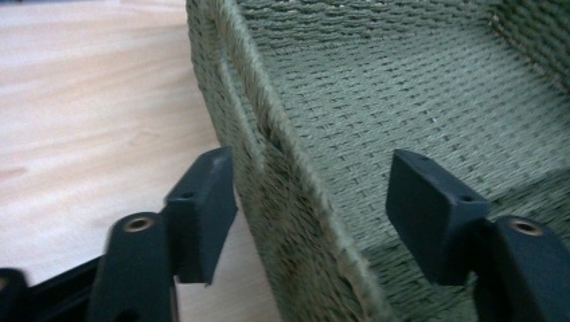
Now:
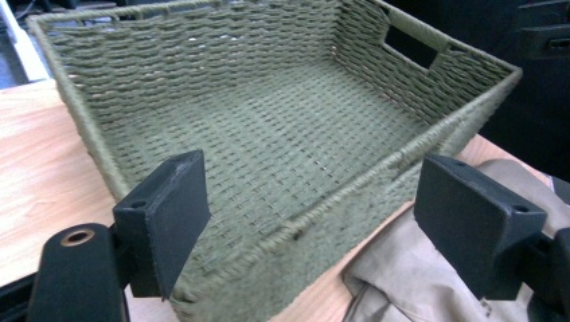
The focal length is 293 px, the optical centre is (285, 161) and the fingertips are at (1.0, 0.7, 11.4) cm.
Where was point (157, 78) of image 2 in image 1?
[291, 9]
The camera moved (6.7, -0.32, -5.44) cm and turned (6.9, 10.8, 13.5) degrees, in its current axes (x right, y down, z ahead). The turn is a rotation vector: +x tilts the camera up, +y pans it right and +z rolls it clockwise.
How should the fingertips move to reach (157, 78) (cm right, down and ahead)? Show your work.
Match in image 1: (291, 9)
Lens distortion: small
With the camera's turn undone = (291, 9) rotated by (-6.9, -10.8, -13.5) degrees = (206, 57)
Disparity in x = 206 - 157 = 49 px
Pixels from centre = 206 - 285 = -79 px
Depth = (focal length * move right - pixels from centre * move ahead) / disparity = (293 * 6.7 - (-79) * (-5.44)) / 49 = (1963.1 - 429.76) / 49 = 1533.34 / 49 = 31.3 cm
Right of the camera = (x - centre x) * depth / focal length = (157 - 285) * 31.3 / 293 = -13.7 cm
Down from the camera = (y - centre y) * depth / focal length = (78 - 161) * 31.3 / 293 = -8.9 cm
From the fingertips = (right, down, depth) - fingertips = (-13.7, -8.9, 31.3) - (1.0, 0.7, 11.4) = (-14.7, -9.6, 19.9) cm
Is that point where the fingertips would close? no
